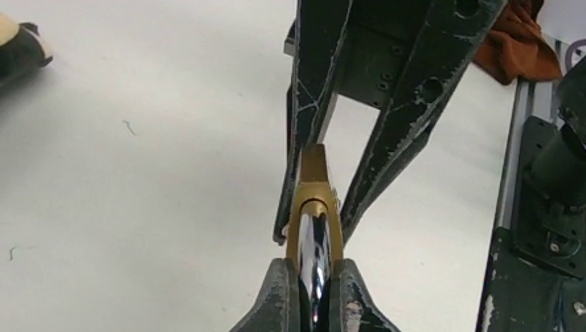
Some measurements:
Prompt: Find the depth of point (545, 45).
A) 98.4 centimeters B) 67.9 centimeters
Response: B

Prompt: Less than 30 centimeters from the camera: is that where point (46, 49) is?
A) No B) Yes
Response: A

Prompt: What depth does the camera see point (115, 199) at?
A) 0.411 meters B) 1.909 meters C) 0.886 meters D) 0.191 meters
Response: A

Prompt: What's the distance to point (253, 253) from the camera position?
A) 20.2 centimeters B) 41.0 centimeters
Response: B

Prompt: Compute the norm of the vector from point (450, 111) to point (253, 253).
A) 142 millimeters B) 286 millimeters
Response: B

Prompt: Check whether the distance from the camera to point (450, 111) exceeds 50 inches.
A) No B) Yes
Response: A

